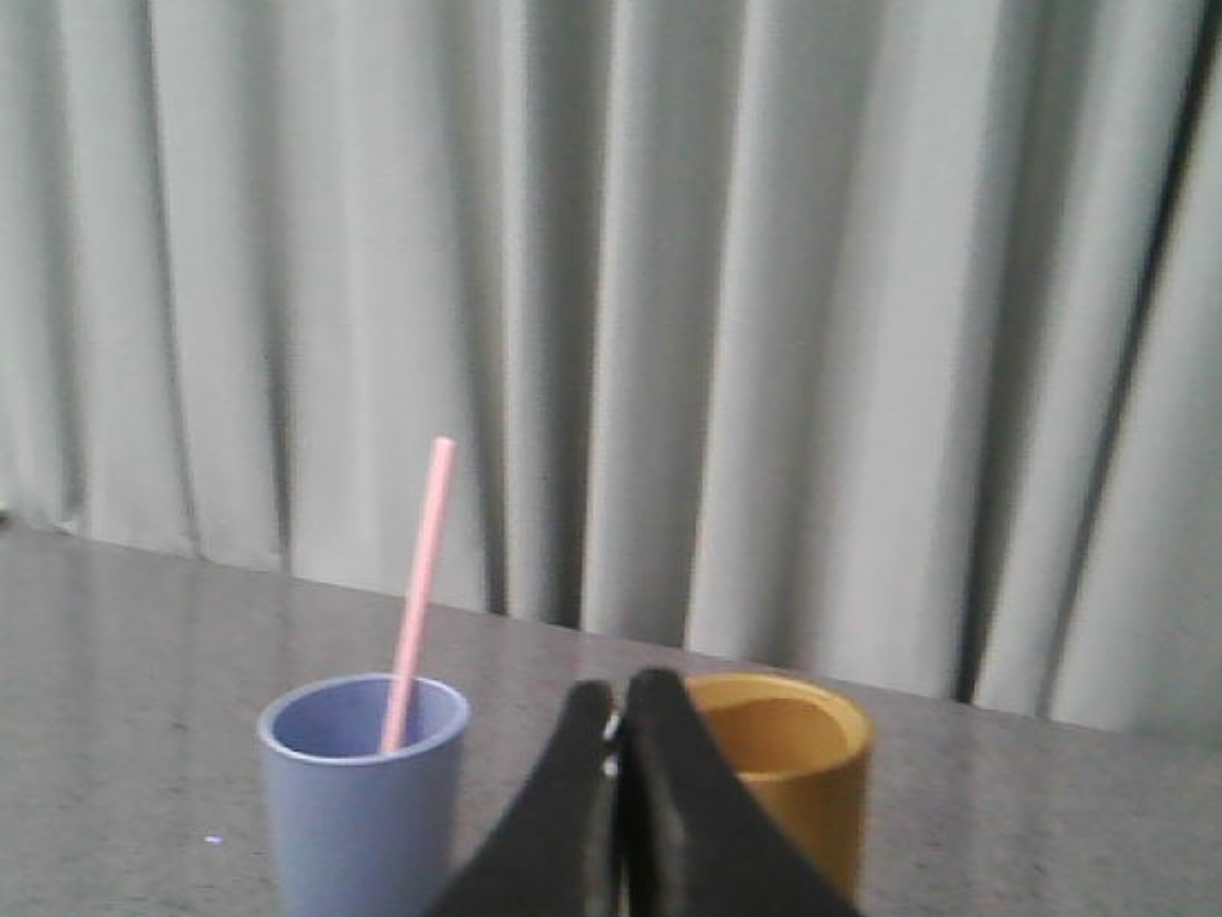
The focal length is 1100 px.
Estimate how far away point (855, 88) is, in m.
0.70
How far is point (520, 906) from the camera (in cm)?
7.3
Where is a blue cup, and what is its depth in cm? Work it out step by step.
Pixel: (360, 817)
Edge pixels: (273, 839), (452, 819)
Size in pixels = sqrt((452 - 273)**2 + (839 - 819)**2) = 180 px
Physical size ~ 6.7 cm
Distance = focal length * physical size / size in pixels = 1100 * 6.7 / 180 = 40.9 cm
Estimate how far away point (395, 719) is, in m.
0.46
